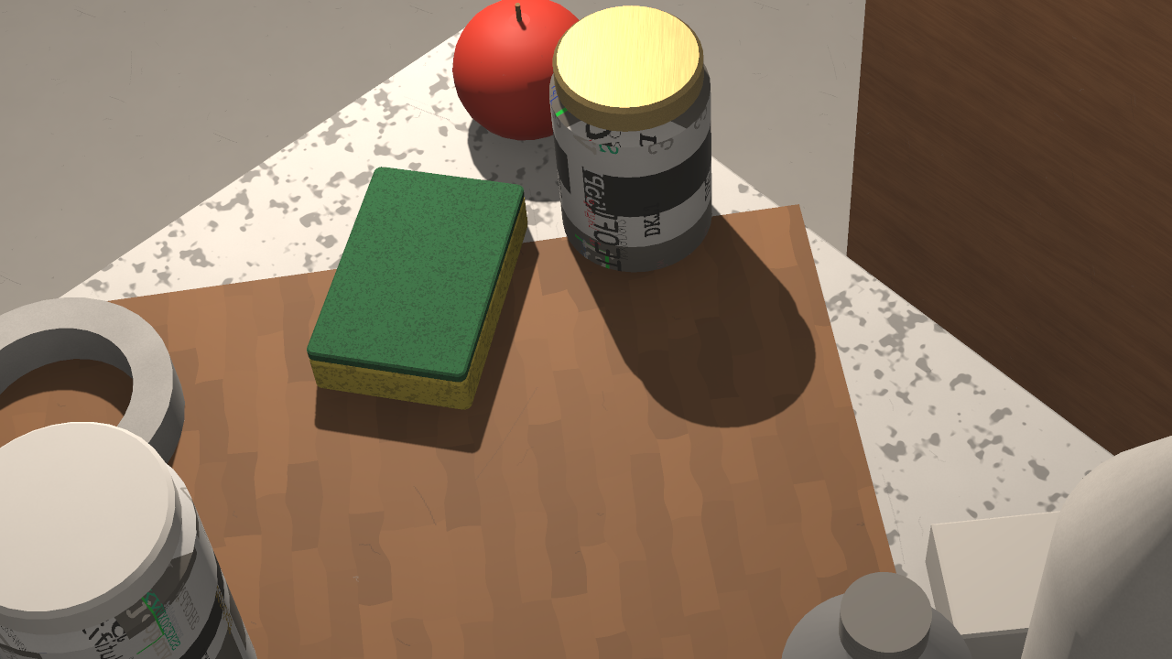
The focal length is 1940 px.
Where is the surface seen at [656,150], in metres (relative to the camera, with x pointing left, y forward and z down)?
(-0.031, 0.850, -0.078)

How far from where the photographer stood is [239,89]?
203.8 cm

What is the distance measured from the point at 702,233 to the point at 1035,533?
224 mm

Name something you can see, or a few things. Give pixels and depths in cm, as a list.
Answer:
- jar (633, 137): 84.6 cm

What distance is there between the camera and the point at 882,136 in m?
1.42

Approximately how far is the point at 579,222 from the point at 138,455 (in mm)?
276

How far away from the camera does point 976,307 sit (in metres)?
1.46

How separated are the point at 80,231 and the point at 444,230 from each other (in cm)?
111.4

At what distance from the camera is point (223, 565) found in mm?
840

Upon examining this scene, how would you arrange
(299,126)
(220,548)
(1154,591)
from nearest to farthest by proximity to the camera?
1. (1154,591)
2. (220,548)
3. (299,126)

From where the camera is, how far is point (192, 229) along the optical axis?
956mm

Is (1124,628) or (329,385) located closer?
(1124,628)

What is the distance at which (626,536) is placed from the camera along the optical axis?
836mm

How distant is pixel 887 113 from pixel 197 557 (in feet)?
2.68

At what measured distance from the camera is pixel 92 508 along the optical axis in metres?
0.69

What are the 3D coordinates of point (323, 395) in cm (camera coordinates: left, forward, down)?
(12.0, 89.1, 3.0)

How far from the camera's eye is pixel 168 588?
68.7 cm

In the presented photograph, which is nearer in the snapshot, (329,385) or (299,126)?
(329,385)
